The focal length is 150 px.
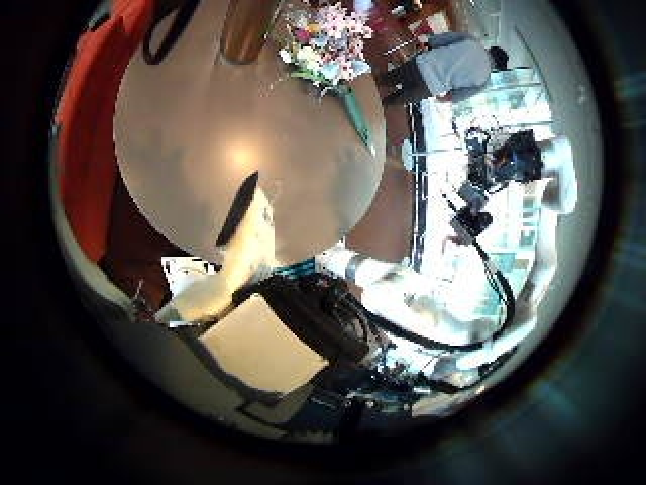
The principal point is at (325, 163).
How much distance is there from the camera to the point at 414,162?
9.181 ft

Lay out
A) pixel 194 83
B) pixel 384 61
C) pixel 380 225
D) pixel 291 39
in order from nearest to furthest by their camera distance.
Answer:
pixel 194 83 → pixel 291 39 → pixel 380 225 → pixel 384 61

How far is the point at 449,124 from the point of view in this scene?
2428 millimetres

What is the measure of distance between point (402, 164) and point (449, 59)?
1917 mm

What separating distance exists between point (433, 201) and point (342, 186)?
9.632 ft

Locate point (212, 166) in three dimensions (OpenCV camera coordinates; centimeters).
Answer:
(-22.3, 0.6, 26.0)

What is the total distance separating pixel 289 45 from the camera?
0.320 m

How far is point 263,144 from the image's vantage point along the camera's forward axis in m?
0.331

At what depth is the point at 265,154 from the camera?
0.333m

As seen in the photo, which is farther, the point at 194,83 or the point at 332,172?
the point at 332,172

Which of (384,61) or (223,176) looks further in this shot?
(384,61)

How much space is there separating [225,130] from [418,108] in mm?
3564

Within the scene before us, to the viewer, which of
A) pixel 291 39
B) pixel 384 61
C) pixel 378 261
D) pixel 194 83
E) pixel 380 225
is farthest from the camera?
pixel 384 61

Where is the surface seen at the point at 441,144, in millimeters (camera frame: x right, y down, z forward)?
(2303, -382, 2569)

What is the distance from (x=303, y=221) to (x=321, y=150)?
0.201 m

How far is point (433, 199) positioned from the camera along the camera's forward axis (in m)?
2.510

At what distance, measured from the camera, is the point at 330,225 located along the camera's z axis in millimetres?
438

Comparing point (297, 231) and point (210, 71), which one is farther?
point (297, 231)

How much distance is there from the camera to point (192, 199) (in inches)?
9.04

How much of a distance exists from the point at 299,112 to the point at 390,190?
6.825 ft

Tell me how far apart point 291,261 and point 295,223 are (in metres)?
0.107

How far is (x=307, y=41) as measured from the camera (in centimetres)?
32.3

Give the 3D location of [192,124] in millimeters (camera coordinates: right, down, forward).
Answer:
(-263, -78, 235)
